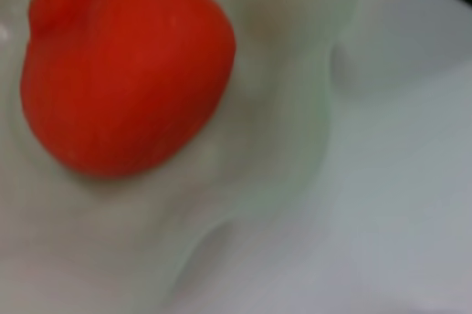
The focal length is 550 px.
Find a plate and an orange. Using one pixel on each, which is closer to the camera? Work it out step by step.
Plate: at (301, 132), depth ≈ 25.6 cm
Orange: at (123, 63), depth ≈ 19.9 cm
Compare the depths: 19.9 < 25.6
Closer to the camera: orange
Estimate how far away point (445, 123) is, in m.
0.26
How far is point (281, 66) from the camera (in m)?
0.26
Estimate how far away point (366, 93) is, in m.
0.27
